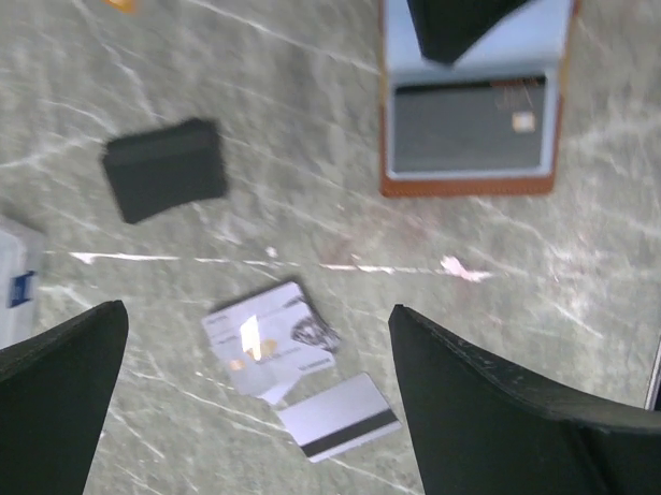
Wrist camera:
If the robot exchanged the positions of the black rectangle and the grey card at (466, 129), would the grey card at (466, 129) appear on the right or left of the black rectangle?
Answer: left
From the camera's view, does putting your hand on the left side of the grey card at (466, 129) and pushing move the grey card at (466, 129) toward the black rectangle?
Answer: no
